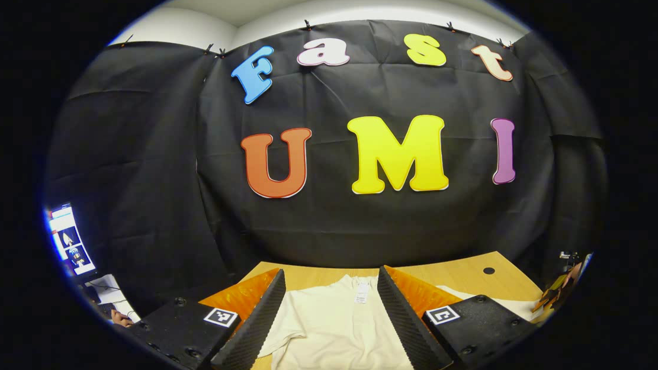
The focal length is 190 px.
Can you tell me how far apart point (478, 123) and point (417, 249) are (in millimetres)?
589

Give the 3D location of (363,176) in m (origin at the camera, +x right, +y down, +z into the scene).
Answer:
(0.115, -0.032, 0.629)

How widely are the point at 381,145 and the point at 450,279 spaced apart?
588 millimetres

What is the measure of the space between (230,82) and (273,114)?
0.362m

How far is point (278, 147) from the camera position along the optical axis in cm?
69.4

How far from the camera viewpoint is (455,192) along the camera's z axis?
1.848 feet

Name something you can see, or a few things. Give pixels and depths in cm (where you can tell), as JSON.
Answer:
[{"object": "wooden table", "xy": [465, 273], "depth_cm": 47.8}, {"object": "cream long-sleeved garment", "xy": [335, 330], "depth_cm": 34.1}, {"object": "lit screen", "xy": [68, 241]}]

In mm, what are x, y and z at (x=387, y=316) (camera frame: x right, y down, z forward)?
(154, 399, 373)

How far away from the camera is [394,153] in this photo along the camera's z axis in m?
0.593

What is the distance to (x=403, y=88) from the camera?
0.571 metres

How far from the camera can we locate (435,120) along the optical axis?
54.9 centimetres

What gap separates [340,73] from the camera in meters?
0.606

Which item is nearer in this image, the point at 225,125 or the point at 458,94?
the point at 458,94

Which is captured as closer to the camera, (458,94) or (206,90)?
(458,94)

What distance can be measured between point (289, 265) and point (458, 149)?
2.790 ft

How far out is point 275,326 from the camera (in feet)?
1.135

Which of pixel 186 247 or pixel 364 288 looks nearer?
pixel 364 288

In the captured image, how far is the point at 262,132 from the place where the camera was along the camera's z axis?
70.3cm
